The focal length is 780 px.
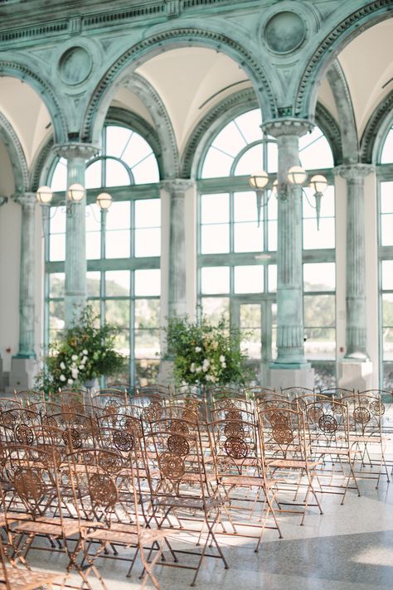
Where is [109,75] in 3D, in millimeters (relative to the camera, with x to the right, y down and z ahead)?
(-1708, -4281, 15320)

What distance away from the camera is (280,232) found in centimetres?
1372

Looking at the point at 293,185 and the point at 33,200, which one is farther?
the point at 33,200

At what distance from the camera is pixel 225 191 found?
2056 centimetres

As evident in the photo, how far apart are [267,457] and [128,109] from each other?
580 inches

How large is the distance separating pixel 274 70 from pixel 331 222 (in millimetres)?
6213

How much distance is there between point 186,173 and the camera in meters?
20.6

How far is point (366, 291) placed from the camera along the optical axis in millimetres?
18734

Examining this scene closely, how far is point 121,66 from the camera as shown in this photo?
49.9ft

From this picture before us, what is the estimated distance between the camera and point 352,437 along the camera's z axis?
1057 cm

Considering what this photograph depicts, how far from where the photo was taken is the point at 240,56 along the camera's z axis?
14.1m

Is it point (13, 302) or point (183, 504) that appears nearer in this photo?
point (183, 504)

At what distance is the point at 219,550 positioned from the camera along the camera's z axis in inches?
220

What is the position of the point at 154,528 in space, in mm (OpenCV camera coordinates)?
(-350, 1949, 6555)

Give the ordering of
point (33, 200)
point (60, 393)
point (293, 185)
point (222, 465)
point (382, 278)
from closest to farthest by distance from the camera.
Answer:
point (222, 465) < point (60, 393) < point (293, 185) < point (382, 278) < point (33, 200)

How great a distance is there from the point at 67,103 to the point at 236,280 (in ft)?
22.6

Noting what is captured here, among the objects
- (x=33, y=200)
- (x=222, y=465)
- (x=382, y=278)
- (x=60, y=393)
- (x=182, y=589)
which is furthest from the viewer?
(x=33, y=200)

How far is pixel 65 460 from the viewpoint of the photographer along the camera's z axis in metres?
7.06

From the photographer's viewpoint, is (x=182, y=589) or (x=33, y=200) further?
(x=33, y=200)

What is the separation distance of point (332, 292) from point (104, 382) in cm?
673

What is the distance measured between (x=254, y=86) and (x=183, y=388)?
20.5ft

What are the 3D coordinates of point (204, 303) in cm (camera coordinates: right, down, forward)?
(21, 23, 2075)

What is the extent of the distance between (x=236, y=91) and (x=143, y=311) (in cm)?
631
